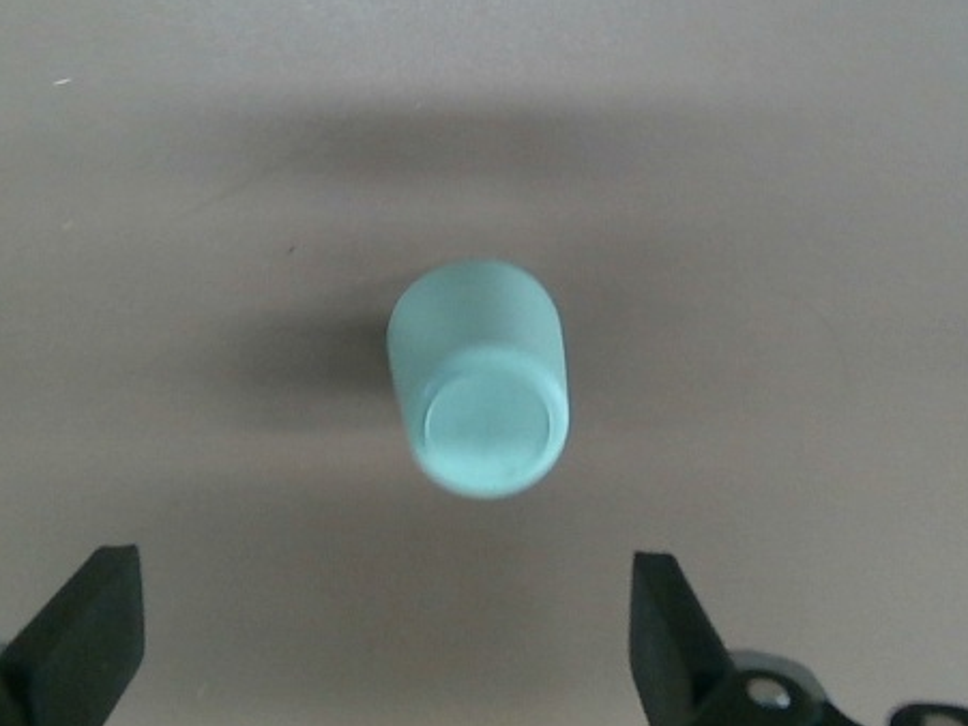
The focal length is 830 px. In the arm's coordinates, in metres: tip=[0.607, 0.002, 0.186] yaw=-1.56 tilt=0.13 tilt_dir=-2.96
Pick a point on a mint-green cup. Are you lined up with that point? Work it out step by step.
Mint-green cup: pixel (475, 336)
Spot straight below the gripper: (408, 310)
Gap right in the picture ~ 0.024 m
Gap up in the picture ~ 0.003 m
Picture right, in the arm's axes = (cos(yaw), sin(yaw)) = (cos(-1.56), sin(-1.56)) = (0.011, -1.000)
Picture up, in the arm's axes = (-sin(yaw), cos(yaw)) = (1.000, 0.011)
Move = gap right * picture right + gap up * picture up = 0.024 * (0.011, -1.000) + 0.003 * (1.000, 0.011) = (0.003, -0.024) m
New position = tip + move = (0.607, 0.002) + (0.003, -0.024) = (0.610, -0.022) m
Distance to move = sqrt(0.003**2 + (-0.024)**2) = 0.024 m
Lined up (within 0.02 m)? 0.024 >= 0.02, so no
